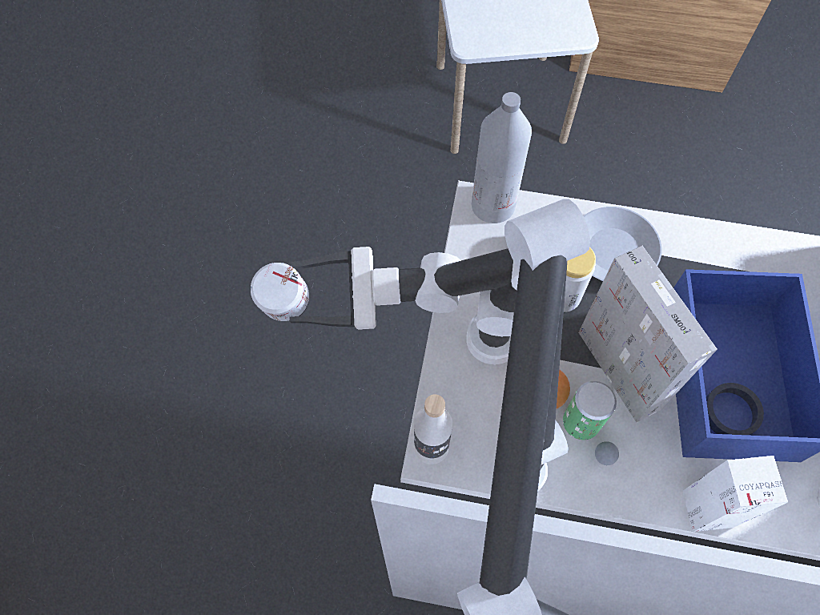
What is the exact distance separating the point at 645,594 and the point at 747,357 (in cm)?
47.2

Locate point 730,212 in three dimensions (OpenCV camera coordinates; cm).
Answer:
(106.1, -31.4, 254.7)

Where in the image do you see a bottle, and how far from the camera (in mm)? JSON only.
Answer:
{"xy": [432, 431], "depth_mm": 1168}

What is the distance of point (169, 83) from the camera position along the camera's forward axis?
9.155ft

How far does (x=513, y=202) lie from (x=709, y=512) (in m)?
0.650

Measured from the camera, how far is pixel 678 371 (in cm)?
112.6

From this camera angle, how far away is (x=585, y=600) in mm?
1393

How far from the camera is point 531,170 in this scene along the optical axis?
262.1 centimetres

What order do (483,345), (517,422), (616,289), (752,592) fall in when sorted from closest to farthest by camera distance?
1. (517,422)
2. (752,592)
3. (616,289)
4. (483,345)

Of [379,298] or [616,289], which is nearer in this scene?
[616,289]

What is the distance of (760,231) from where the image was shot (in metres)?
1.510

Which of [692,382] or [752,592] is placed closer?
[752,592]

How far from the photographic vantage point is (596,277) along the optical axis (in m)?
1.439

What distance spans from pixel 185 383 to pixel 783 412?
1.626 m

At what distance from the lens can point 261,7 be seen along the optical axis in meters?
2.952

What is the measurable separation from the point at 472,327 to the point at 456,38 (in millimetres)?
1211

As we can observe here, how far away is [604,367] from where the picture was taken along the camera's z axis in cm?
137.2

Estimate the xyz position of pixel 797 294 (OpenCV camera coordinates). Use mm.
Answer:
(671, -23, 1331)
